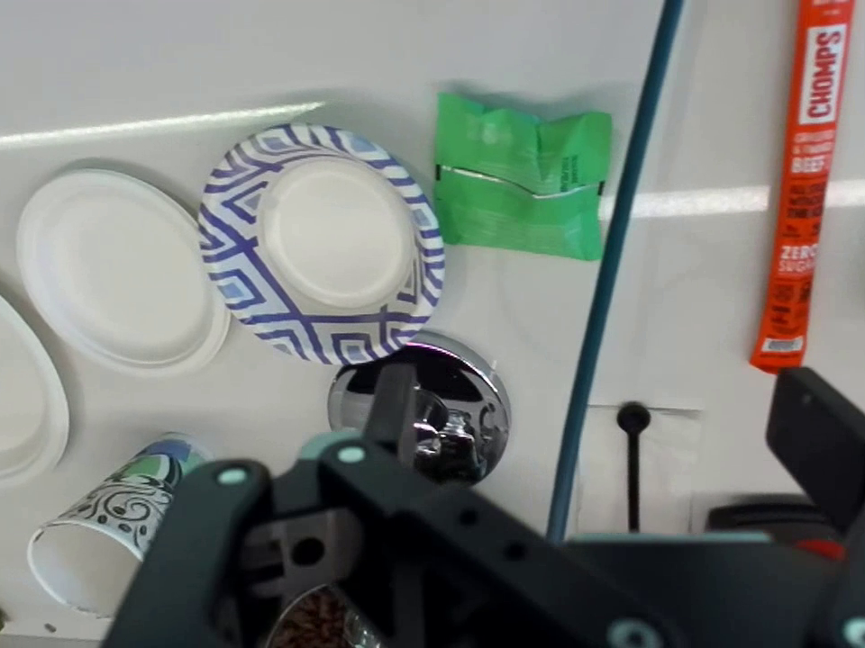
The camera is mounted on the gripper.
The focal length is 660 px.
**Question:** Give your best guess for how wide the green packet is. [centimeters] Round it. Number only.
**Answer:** 10

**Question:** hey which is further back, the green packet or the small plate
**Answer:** small plate

